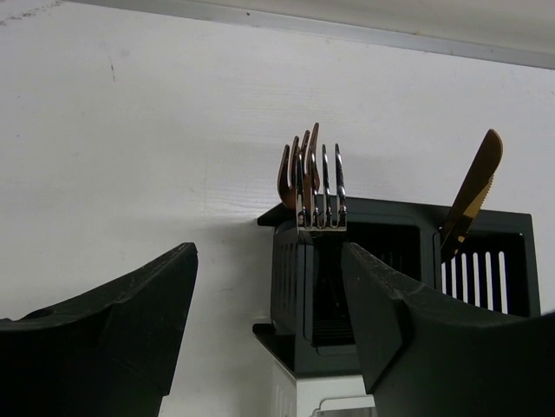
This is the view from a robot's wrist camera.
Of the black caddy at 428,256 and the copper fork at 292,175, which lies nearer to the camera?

the copper fork

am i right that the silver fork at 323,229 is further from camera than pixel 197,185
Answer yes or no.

no

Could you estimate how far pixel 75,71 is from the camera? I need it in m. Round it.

~0.31 metres

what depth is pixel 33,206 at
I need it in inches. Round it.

~11 inches

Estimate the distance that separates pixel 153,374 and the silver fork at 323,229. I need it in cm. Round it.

~11 centimetres

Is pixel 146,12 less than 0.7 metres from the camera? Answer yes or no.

yes

